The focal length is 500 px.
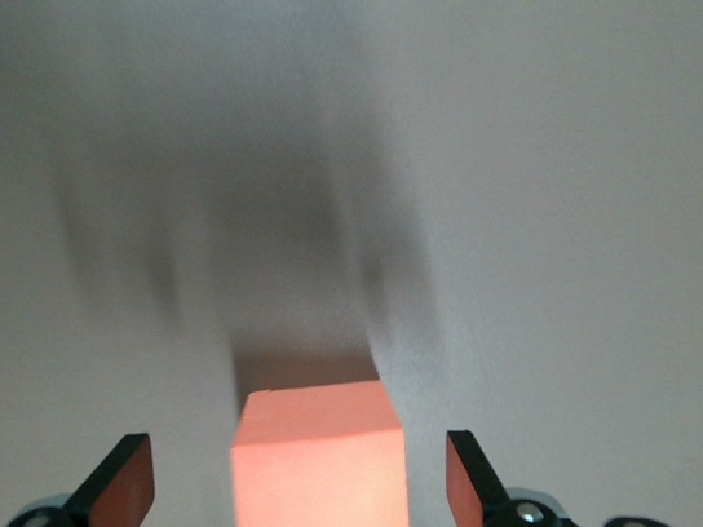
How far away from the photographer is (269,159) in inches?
8.96

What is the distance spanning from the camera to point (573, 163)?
9.43 inches

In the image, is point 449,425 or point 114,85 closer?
point 114,85

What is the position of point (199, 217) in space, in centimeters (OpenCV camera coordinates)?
(-7.0, -2.1, 22.6)

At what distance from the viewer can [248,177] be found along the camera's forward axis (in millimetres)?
227

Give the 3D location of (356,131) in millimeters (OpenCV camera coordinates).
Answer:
(2, -61, 230)

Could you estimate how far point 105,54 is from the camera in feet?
0.718

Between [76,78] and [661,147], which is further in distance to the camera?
[661,147]

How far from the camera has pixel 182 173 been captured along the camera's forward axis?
22.5cm

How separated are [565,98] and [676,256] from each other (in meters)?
0.094

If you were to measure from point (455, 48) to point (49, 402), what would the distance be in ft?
0.818

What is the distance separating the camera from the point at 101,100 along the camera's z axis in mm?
220

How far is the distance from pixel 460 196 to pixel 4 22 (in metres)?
0.221

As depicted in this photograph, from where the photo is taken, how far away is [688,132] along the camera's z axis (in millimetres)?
243

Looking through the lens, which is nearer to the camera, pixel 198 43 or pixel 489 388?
pixel 198 43

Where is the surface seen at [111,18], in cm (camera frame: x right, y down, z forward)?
(-10.8, -11.0, 21.8)

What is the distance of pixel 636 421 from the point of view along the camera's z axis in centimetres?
25.0

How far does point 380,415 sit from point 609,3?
216mm

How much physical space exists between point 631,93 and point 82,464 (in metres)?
0.312

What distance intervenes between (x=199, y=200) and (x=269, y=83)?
0.062 m

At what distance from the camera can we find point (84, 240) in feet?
0.730
